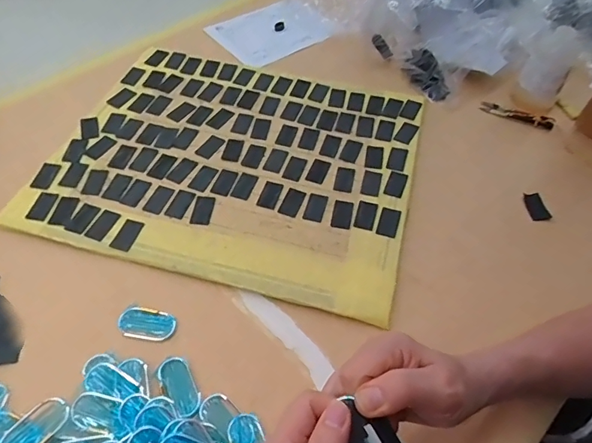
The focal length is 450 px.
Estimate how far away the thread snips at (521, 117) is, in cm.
66.3
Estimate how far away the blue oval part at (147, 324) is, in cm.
45.9
